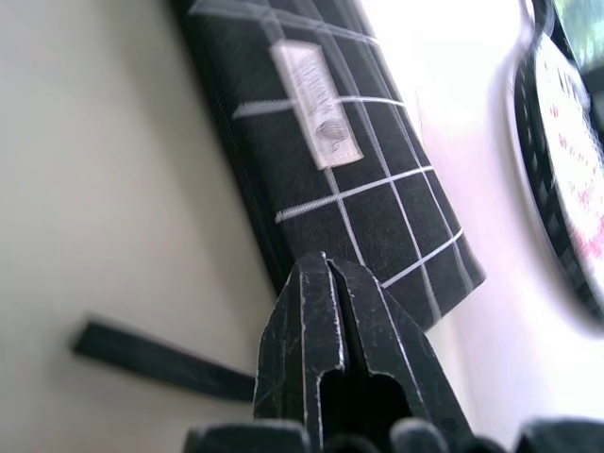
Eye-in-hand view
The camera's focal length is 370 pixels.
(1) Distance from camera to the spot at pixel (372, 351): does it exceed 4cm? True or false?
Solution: True.
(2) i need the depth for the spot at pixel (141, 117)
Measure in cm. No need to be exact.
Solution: The camera is 13cm from the spot at pixel (141, 117).
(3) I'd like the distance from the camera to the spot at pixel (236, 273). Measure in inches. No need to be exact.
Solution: Looks like 5in.
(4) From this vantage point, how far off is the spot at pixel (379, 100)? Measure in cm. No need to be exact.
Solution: It's about 16cm away.
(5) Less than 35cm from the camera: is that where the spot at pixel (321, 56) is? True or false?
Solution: True.
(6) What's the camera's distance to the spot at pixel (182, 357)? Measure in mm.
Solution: I'd say 107mm.
